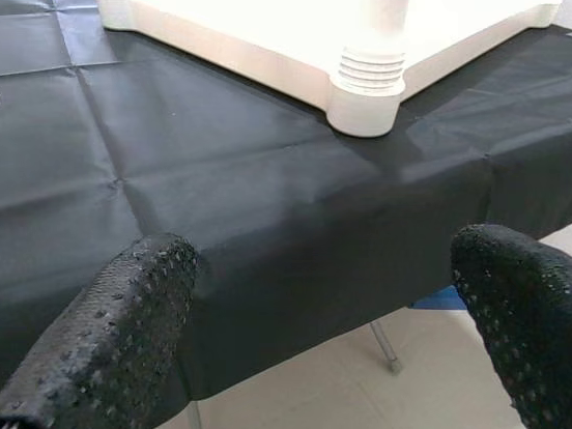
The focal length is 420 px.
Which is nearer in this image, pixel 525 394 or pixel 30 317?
pixel 525 394

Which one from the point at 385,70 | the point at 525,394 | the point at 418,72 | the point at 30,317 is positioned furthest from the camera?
the point at 418,72

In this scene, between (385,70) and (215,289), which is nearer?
(215,289)

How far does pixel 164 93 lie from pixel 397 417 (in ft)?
2.623

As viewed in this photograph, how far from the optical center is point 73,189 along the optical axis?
0.236m

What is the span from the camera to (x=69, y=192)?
0.766ft

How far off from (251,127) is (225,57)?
110 millimetres

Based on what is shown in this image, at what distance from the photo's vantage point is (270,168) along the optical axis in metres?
0.255

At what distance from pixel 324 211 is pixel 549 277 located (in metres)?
0.161

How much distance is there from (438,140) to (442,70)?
11.7 cm

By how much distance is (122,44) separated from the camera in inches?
16.16

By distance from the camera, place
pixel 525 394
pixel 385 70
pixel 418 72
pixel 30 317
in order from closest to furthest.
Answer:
pixel 525 394 → pixel 30 317 → pixel 385 70 → pixel 418 72

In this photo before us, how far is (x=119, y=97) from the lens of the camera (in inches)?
12.65

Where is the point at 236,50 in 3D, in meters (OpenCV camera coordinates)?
(-0.041, -0.139, 0.352)

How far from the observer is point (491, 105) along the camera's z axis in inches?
12.85

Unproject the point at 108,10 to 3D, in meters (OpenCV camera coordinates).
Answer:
(-0.184, -0.211, 0.435)

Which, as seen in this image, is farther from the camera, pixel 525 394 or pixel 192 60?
pixel 192 60

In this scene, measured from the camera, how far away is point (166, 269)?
0.273 feet

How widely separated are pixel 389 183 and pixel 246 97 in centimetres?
13.9

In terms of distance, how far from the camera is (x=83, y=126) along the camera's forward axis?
0.939 ft

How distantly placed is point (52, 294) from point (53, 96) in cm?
19.8

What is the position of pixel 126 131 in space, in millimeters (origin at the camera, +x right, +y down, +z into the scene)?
(-107, -56, 285)

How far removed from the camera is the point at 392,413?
85.8 cm
